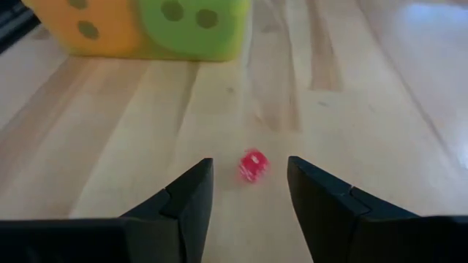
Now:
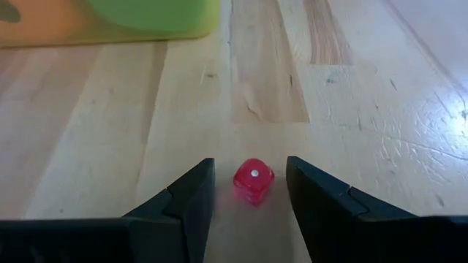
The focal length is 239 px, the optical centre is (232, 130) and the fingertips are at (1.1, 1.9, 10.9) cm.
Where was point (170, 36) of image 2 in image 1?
[202, 58]
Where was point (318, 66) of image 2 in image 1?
[314, 91]
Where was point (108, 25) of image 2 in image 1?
[158, 46]
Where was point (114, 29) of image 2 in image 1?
[160, 49]
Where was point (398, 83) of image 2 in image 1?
[377, 110]
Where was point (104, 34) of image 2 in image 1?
[154, 53]
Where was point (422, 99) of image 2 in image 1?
[394, 123]
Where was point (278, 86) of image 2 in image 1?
[281, 104]
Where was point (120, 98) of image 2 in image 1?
[160, 102]
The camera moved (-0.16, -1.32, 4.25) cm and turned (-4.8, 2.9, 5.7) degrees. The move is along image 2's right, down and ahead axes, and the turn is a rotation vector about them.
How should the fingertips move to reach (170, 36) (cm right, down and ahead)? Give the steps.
In image 1: (202, 58)
Lens distortion: small, but the shift is too small to rely on once the turn is undone
Depth by eye ~ 16.8 cm
Right of the camera = (x - centre x) * depth / focal length = (170 - 232) * 16.8 / 239 = -4.4 cm
Down from the camera = (y - centre y) * depth / focal length = (36 - 130) * 16.8 / 239 = -6.6 cm
Offset = (right, down, depth) - fingertips = (-4.4, -6.6, 16.8) - (1.1, 1.9, 10.9) = (-5.5, -8.5, 5.9) cm
Would the fingertips close on that exact spot? no
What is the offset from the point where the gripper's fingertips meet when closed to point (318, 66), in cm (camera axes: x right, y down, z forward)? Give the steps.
In image 1: (314, 91)
Lens distortion: small
Corrected for the turn = (314, 91) rotated by (4.8, -2.9, -5.7) degrees = (297, 63)
Shift in x = 297 - 318 = -21 px
Pixels from centre = 297 - 232 = 65 px
Depth = (focal length * move right - pixels from centre * move ahead) / shift = (239 * (-0.16) - 65 * 4.25) / (-21) = (-38.24 - 276.25) / (-21) = -314.49 / (-21) = 15.0 cm
Right of the camera = (x - centre x) * depth / focal length = (318 - 232) * 15.0 / 239 = 5.4 cm
Down from the camera = (y - centre y) * depth / focal length = (66 - 130) * 15.0 / 239 = -4.0 cm
Offset = (right, down, depth) - fingertips = (5.4, -4.0, 15.0) - (1.1, 1.9, 10.9) = (4.3, -5.9, 4.1) cm
Would the fingertips close on that exact spot? no
